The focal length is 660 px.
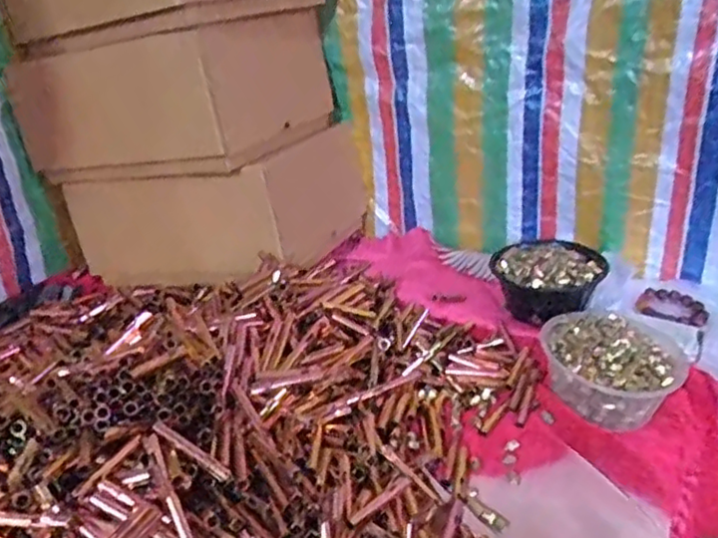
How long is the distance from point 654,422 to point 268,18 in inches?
29.10

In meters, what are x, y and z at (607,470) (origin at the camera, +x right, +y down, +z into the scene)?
(0.274, 0.222, 0.723)

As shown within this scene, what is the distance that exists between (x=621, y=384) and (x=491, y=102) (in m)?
0.491

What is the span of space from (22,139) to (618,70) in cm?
92.3

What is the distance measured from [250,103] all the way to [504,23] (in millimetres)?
382

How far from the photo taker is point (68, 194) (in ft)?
3.645

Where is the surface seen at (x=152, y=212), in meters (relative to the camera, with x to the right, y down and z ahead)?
(-0.339, -0.092, 1.079)

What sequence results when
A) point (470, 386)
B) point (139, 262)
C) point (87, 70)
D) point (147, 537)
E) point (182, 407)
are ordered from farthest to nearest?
point (139, 262)
point (87, 70)
point (470, 386)
point (182, 407)
point (147, 537)

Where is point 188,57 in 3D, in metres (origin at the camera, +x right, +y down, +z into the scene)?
(-0.224, -0.280, 0.868)

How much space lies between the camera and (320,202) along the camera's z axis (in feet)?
3.789

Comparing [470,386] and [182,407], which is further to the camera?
[470,386]

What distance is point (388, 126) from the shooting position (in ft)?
3.683

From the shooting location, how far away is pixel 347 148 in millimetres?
1165

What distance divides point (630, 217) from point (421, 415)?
1.634 ft

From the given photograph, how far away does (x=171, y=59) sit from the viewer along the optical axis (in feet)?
2.911

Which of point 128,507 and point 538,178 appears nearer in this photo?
point 128,507

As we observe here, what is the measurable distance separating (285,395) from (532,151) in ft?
1.887

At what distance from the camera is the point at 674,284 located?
1.020 m

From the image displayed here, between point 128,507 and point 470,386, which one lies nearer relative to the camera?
point 128,507

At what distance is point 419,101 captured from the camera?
1068 mm

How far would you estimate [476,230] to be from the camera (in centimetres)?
121.2

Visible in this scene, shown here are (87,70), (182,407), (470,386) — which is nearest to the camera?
(182,407)

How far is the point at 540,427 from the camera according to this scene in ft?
2.523
